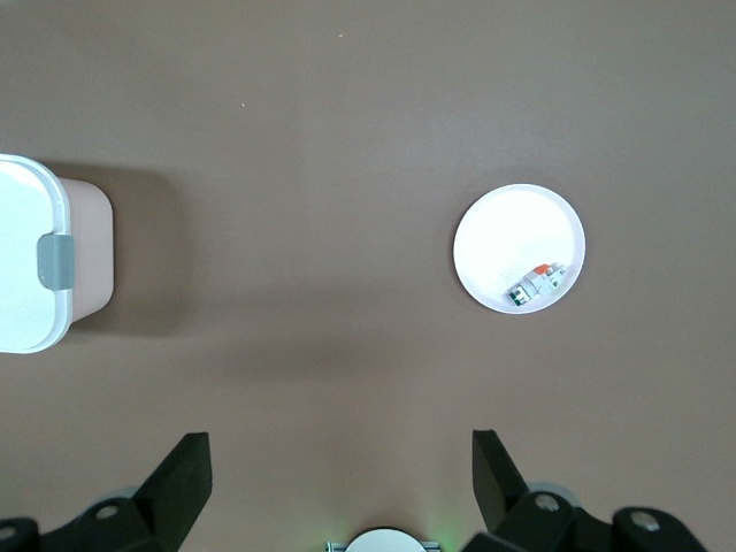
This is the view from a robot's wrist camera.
how far away is the spot at pixel 280,98 from the camera in this shot Its depth is about 63.2 cm.
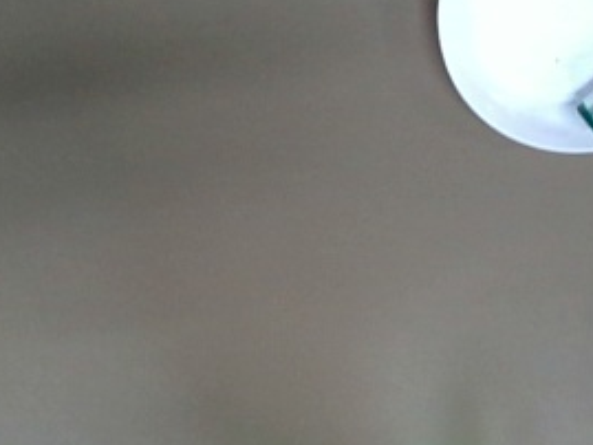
how far away is the spot at pixel 322,225 from the camera in this shot Its depth is about 55.9 cm.
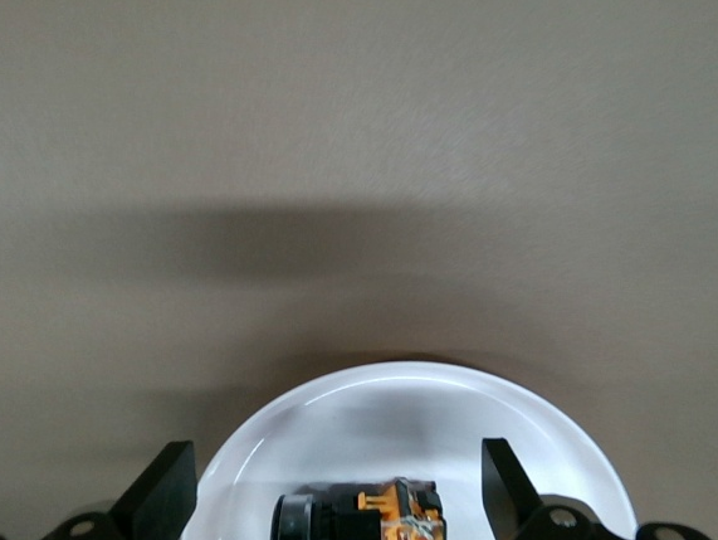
how far away is the spot at pixel 71,254 from the camera in this shot Its depth is about 19.8 cm.
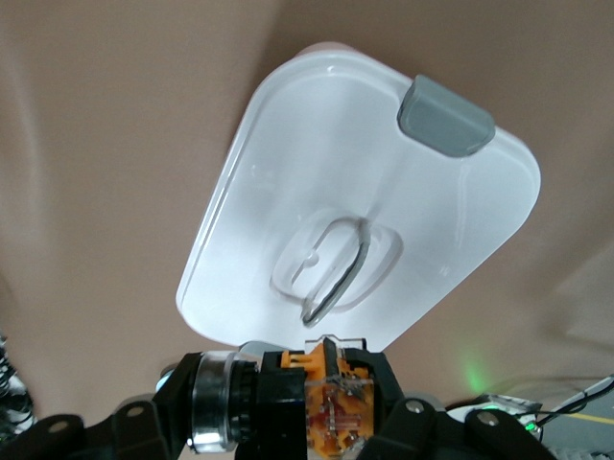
how far away is the spot at pixel 87,213 from the camera in this shot Its depth is about 49.3 cm.
